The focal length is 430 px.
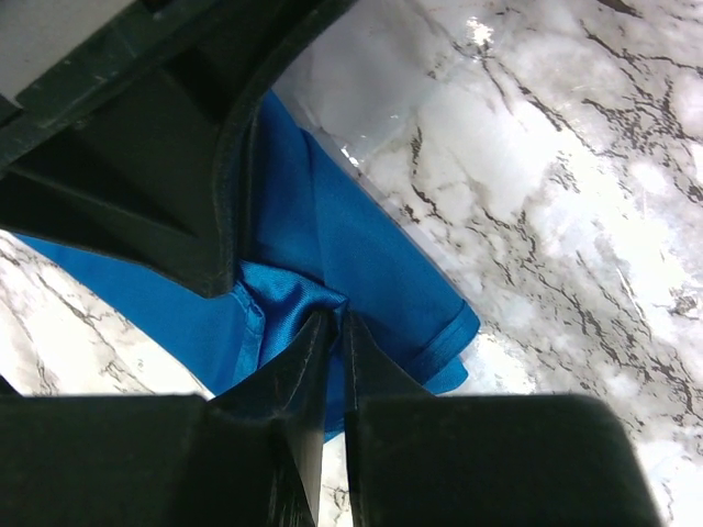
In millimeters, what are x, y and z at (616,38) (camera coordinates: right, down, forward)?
(66, -57, 108)

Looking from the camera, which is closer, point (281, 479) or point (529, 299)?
point (281, 479)

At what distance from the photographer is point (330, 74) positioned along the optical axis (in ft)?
0.425

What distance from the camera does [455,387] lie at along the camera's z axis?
0.475 ft

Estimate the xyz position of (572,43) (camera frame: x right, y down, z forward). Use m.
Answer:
(0.057, -0.058, 0.111)

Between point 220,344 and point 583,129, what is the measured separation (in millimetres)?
138

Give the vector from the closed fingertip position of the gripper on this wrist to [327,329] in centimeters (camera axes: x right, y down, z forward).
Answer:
(-0.3, 0.1, -0.9)

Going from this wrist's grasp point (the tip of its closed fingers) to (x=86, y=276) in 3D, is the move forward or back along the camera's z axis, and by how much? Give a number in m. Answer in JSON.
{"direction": "forward", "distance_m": 0.021}

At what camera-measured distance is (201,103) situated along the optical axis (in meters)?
0.079

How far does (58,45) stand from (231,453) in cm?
5.3

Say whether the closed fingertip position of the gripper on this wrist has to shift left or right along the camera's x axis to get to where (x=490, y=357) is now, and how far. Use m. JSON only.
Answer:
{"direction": "right", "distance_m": 0.053}

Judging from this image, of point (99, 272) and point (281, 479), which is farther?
point (99, 272)

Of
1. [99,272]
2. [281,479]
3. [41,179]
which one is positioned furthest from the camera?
[99,272]

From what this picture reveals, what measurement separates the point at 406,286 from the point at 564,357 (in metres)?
0.057

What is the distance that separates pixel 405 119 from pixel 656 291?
9.0cm

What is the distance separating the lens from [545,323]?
0.453 ft

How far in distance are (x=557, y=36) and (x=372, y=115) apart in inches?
2.09

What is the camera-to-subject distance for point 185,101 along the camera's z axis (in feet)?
0.258

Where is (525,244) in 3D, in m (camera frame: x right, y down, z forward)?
(0.052, -0.007, 0.131)

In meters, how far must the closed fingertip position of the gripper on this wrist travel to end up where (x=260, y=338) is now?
0.027

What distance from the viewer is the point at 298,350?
107 mm

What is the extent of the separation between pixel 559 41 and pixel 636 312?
0.267 feet

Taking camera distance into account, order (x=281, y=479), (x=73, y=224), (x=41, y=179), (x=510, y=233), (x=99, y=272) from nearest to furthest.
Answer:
(x=281, y=479), (x=41, y=179), (x=73, y=224), (x=510, y=233), (x=99, y=272)

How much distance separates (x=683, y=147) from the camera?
112mm

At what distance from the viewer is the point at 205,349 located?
0.538ft

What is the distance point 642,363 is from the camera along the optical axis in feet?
0.440

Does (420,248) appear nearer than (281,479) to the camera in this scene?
No
